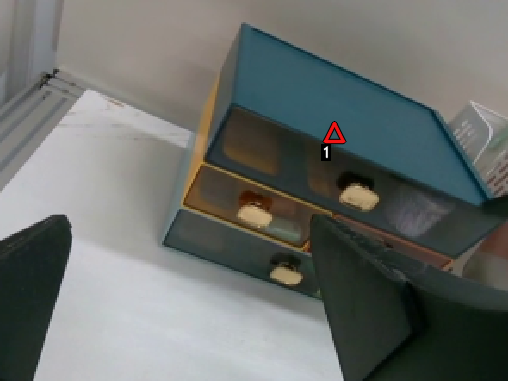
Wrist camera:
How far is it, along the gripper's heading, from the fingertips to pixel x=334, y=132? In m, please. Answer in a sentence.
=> Counting only the direction the gripper points, pixel x=334, y=132 is ahead of the jaw tips by 0.221 metres.
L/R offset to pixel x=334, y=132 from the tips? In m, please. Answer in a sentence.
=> The off-center distance of pixel x=334, y=132 from the gripper centerline is 0.144 metres to the right.
